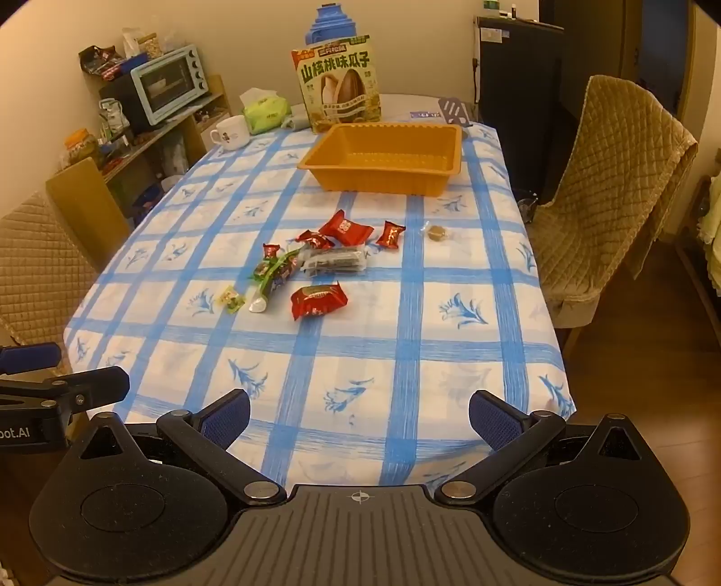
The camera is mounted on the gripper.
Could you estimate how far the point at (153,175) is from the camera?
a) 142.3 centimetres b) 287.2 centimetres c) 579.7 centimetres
a) 142.3 centimetres

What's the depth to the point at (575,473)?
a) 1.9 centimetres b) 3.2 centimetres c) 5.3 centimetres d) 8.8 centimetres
c) 5.3 centimetres

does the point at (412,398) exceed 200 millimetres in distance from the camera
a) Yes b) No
a) Yes

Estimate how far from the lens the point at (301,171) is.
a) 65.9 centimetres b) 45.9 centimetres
a) 65.9 centimetres

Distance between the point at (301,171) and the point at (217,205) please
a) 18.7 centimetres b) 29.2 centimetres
a) 18.7 centimetres

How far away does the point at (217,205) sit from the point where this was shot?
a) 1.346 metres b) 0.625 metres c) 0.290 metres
b) 0.625 metres

